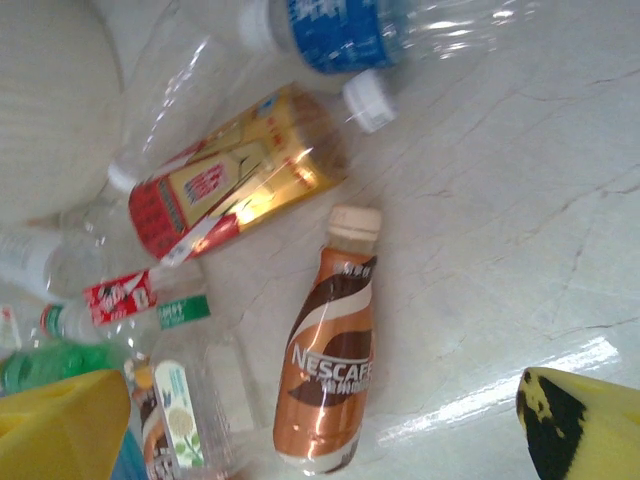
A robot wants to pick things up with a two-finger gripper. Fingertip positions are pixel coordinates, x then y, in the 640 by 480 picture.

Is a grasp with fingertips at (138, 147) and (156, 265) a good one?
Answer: No

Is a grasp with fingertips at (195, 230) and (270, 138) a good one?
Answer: No

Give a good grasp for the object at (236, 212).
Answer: [[210, 125], [262, 245]]

